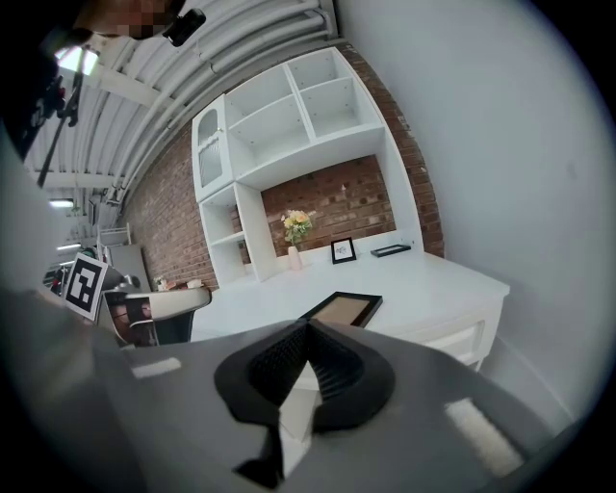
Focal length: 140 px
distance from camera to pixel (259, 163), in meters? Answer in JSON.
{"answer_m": 0.81}
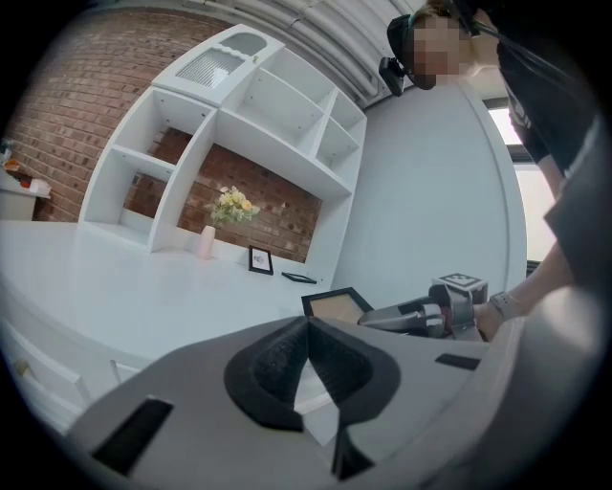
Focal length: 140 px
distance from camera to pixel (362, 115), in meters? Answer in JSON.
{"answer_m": 0.74}
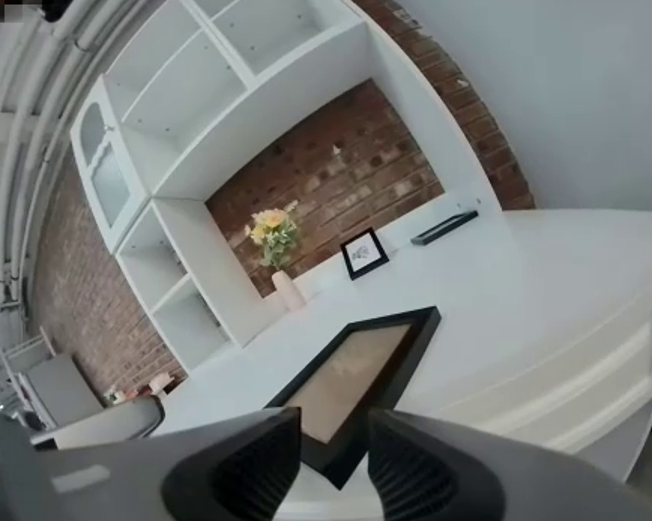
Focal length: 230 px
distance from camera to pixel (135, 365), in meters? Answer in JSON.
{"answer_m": 1.15}
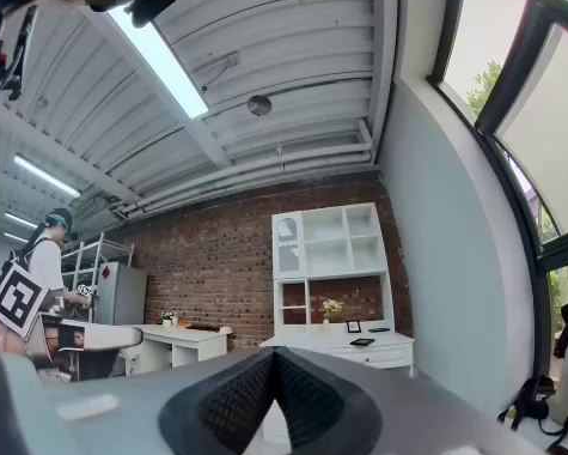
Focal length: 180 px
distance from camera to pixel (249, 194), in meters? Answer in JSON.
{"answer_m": 2.41}
